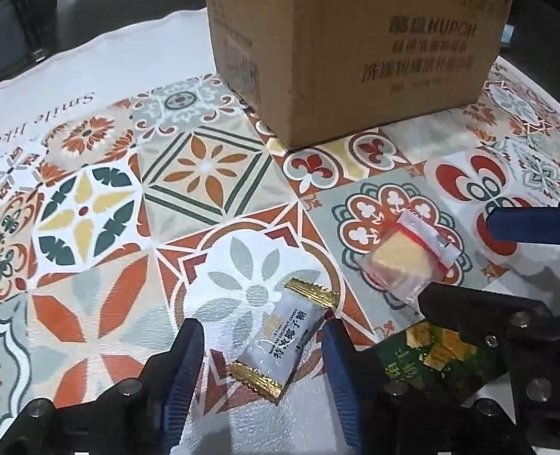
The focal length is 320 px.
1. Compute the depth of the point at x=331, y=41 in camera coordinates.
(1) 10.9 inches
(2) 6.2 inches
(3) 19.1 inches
2
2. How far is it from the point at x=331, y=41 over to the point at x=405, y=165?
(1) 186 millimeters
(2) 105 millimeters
2
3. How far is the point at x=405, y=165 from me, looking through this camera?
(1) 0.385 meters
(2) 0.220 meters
2
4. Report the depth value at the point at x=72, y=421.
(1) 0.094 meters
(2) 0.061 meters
2
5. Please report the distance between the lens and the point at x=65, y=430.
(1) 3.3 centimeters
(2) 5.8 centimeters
2
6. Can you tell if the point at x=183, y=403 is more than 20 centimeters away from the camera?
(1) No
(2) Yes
1
